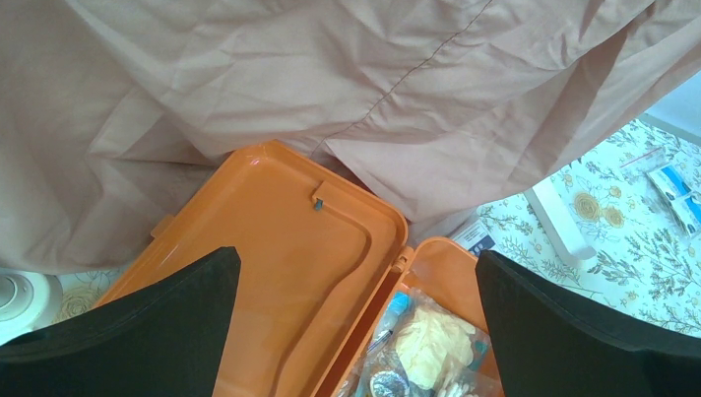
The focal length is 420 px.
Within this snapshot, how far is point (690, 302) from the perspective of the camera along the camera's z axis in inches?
19.86

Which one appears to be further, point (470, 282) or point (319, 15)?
point (470, 282)

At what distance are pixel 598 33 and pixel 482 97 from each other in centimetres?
7.0

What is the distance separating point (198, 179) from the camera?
1.368 ft

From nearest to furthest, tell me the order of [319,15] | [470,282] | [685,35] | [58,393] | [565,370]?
[58,393] → [565,370] → [319,15] → [685,35] → [470,282]

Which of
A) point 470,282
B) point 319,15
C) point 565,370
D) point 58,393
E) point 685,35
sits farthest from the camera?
point 470,282

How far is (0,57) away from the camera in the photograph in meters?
0.220

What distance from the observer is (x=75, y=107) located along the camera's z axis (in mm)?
296

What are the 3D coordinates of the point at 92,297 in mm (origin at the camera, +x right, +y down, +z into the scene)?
(-220, 85, 364)

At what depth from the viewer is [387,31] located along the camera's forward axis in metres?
0.216

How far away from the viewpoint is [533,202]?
498 mm

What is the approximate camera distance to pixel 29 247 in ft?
0.940

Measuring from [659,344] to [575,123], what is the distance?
0.889 ft

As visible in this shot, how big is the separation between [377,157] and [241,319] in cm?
16.6

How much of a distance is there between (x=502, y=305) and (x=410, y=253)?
0.606ft

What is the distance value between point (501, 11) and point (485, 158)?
17.4cm

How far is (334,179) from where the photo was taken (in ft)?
1.133

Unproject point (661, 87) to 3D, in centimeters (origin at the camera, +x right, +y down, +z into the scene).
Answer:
(21.4, -7.7, 28.2)

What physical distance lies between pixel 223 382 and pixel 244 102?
7.40 inches

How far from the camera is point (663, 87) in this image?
0.282 metres

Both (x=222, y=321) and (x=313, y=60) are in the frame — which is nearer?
(x=222, y=321)

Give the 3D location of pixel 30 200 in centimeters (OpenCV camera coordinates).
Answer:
(-20.0, 0.1, 26.9)

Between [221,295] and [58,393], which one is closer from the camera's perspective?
[58,393]
